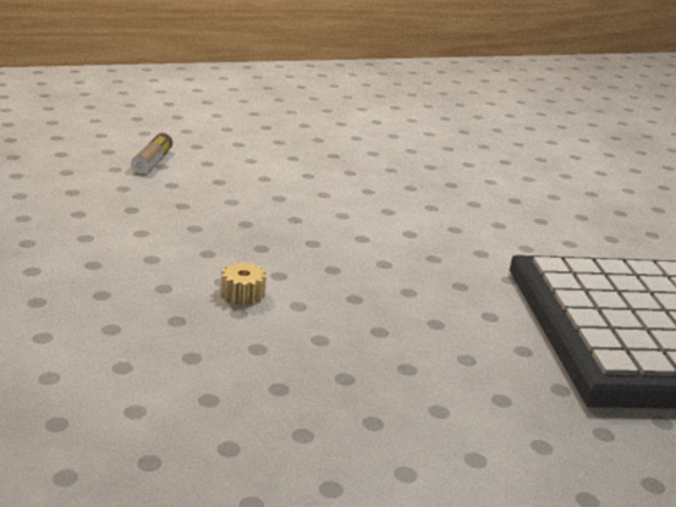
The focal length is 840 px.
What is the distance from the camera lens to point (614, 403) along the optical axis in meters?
0.407

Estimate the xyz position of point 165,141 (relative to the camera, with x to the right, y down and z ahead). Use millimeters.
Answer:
(-128, -83, 622)

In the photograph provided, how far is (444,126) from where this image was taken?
2.451ft

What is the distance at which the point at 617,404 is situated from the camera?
1.336 feet

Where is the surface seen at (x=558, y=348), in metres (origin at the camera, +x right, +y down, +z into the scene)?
(0.113, 0.049, 0.441)

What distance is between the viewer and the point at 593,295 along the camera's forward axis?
471mm

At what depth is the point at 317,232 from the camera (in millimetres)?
542

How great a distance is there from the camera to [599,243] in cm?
56.9

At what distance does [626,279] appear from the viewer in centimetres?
49.2

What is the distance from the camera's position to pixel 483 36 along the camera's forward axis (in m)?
1.093

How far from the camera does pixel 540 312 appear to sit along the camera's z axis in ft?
1.529
